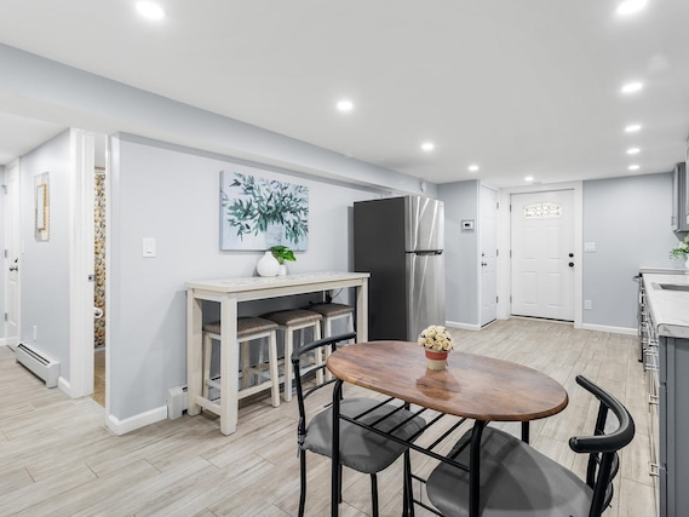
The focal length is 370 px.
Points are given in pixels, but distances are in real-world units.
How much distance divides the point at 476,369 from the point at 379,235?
2.71 m

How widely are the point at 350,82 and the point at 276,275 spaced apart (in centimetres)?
169

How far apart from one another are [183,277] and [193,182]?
0.72 metres

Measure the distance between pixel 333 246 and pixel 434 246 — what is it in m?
1.16

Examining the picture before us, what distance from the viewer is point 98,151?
153 inches

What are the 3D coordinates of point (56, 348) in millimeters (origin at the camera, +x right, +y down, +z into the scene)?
(-2506, 780, 3243)

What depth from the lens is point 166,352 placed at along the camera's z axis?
8.63 ft

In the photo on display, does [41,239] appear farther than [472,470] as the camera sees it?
Yes

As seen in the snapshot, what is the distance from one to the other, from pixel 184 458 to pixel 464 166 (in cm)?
404

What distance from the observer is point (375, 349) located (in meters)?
1.73

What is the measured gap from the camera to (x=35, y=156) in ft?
12.0

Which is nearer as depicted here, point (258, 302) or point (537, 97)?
point (537, 97)

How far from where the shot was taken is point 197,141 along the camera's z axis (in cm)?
259

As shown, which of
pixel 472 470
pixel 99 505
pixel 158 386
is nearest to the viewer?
pixel 472 470

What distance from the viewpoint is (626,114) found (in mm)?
2716

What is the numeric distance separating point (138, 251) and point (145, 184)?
0.45 meters

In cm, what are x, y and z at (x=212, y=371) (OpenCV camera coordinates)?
(-104, 89, 294)

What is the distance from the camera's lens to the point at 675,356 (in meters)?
1.33

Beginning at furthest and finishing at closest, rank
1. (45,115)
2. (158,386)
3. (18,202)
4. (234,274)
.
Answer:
(18,202)
(234,274)
(158,386)
(45,115)

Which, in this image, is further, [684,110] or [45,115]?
[684,110]

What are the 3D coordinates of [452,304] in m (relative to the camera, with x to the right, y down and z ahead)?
(1.62, 0.69, 5.59)

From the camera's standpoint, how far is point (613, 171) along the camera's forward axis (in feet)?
15.3

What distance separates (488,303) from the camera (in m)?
5.72
